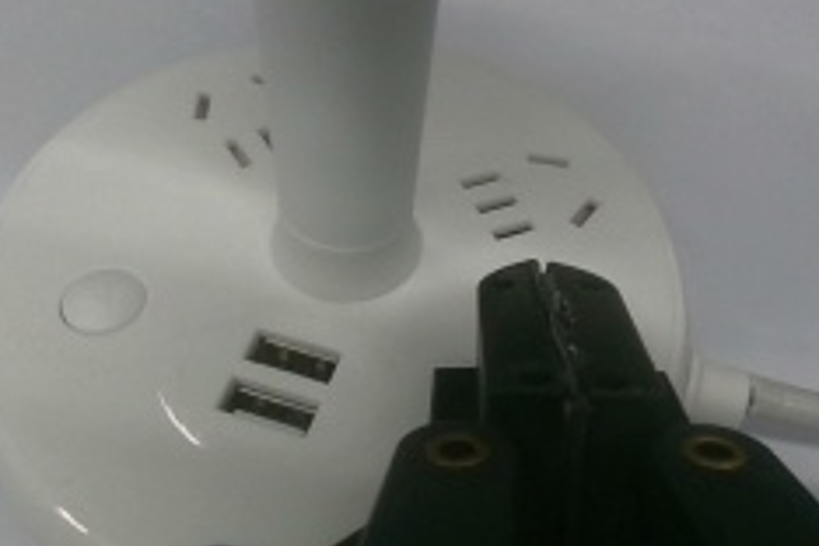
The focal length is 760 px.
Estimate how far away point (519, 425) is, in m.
0.078
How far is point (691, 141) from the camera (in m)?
0.202
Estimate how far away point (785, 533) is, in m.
0.061
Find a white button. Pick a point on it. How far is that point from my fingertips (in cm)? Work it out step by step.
Where the fingertips would meet: at (524, 337), depth ≈ 11.2 cm
White button: at (103, 299), depth ≈ 11.6 cm
Forward = object depth - fingertip depth = 11.6 - 11.2 = 0.4 cm
Right of the fingertips ≈ -6.4 cm
Down from the fingertips ≈ -0.6 cm
Distance = sqrt(forward^2 + right^2 + down^2) = sqrt(0.4^2 + (-6.4)^2 + (-0.6)^2) = 6.4 cm
